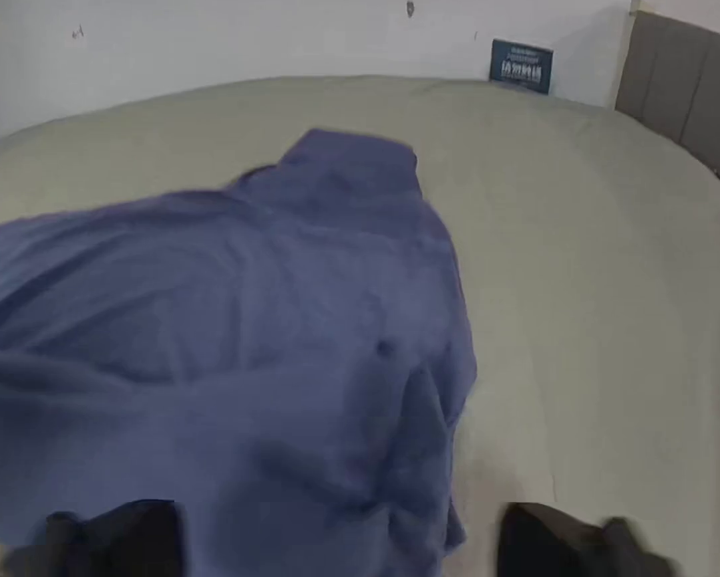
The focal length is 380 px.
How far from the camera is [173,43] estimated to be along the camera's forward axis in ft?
2.762

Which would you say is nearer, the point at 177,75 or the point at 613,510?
the point at 613,510

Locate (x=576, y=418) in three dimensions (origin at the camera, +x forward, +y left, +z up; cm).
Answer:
(20.5, -13.8, -7.8)

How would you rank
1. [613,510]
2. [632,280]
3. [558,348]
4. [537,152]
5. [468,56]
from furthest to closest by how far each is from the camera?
[468,56], [537,152], [632,280], [558,348], [613,510]

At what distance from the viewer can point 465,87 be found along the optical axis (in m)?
0.765

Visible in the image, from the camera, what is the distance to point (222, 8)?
0.790 m

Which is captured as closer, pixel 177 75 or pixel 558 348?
pixel 558 348

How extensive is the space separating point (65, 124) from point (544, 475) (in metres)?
1.326

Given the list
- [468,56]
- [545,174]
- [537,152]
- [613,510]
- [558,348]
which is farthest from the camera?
[468,56]

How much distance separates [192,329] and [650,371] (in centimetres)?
33.7

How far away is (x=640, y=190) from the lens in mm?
415

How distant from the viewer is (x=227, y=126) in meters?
0.568

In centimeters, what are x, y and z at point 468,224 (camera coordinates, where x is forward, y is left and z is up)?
(34.4, -10.1, 6.0)

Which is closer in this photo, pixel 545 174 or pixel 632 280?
pixel 632 280

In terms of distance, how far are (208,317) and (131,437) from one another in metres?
0.099

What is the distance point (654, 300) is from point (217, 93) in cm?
91.9

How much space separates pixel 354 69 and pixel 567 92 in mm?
594

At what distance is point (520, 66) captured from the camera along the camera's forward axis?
0.868 meters

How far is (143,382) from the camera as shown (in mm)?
214

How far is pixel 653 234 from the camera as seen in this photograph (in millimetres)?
344

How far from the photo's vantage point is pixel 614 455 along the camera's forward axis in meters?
0.185

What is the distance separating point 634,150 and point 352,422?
26.25 inches

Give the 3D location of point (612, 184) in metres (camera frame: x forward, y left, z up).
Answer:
(0.423, -0.333, 0.146)
